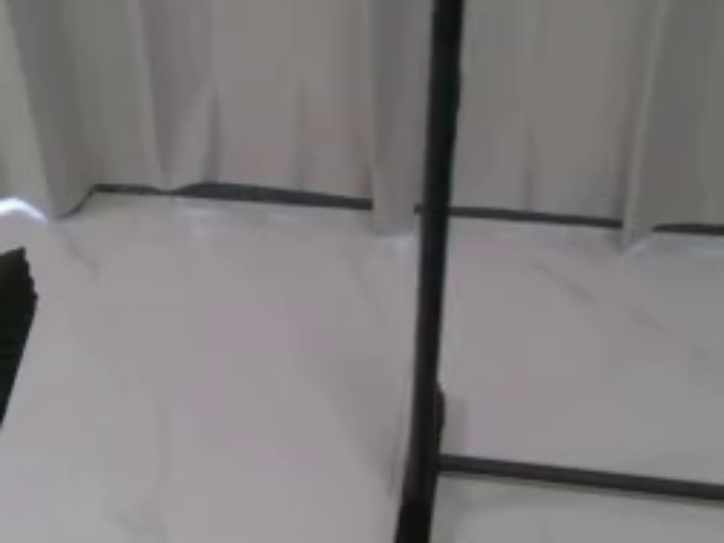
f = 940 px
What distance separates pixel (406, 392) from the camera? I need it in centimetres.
121.0 centimetres.
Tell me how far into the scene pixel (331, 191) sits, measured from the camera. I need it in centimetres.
Somewhere near 152.8 centimetres.
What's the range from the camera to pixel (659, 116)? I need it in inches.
I'd estimate 54.1 inches.
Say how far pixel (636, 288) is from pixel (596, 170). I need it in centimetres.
approx 19.3 centimetres
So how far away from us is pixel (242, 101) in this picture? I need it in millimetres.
The camera is 1458 millimetres from pixel (242, 101).
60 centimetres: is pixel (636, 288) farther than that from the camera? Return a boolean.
true
